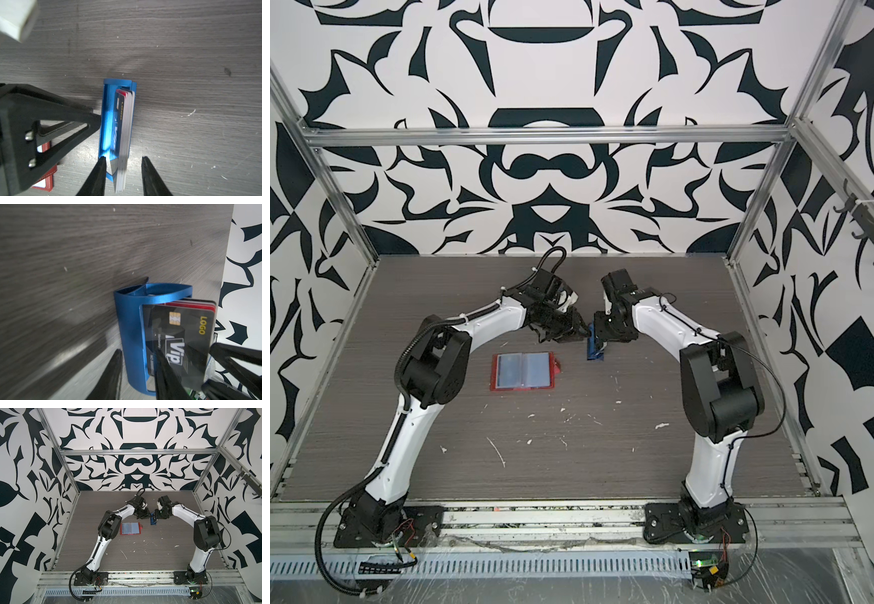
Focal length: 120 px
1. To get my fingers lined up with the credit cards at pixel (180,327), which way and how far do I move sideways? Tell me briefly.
Estimate: 34 mm right.
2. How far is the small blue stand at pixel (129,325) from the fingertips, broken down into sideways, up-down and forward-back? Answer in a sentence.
The fingertips need to go 4 mm left, 24 mm up and 9 mm forward.
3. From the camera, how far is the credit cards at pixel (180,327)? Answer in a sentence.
The depth is 90 mm.
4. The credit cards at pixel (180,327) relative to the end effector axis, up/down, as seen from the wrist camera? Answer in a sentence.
Go 25 mm up.
